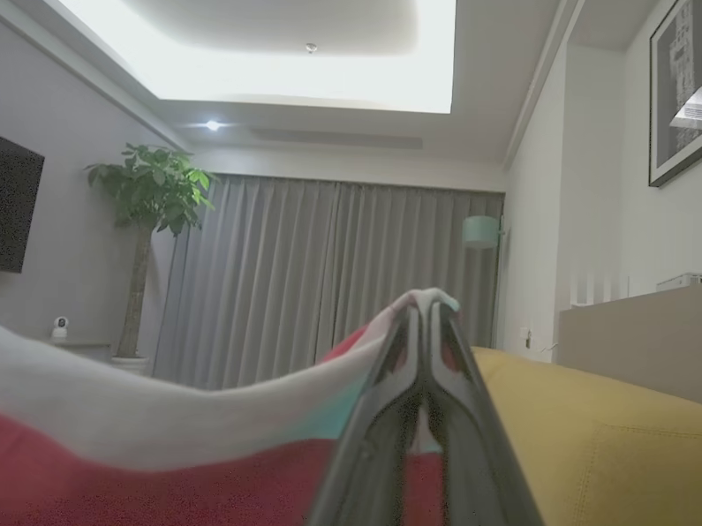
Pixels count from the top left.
How far away does the point at (140, 164) sit from the point where this was shot?
A: 3.48 meters
B: 1.08 meters
C: 0.60 meters
D: 1.94 meters
Answer: A
Estimate depth: the point at (548, 434).
A: 0.97 meters
B: 0.63 meters
Answer: B
As seen in the photo, which lies farther from the camera: the point at (591, 207) or the point at (255, 349)?
A: the point at (255, 349)
B: the point at (591, 207)
Answer: A
